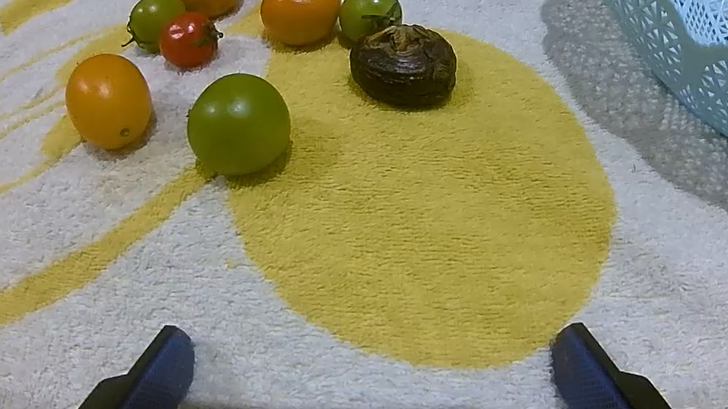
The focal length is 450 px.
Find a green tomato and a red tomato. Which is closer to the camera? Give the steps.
Green tomato: at (237, 124), depth ≈ 13.2 cm
Red tomato: at (189, 39), depth ≈ 17.7 cm
Depths: 13.2 < 17.7
Closer: green tomato
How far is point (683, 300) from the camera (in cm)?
10.9
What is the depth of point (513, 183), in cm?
14.1
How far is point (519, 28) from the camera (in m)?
0.199
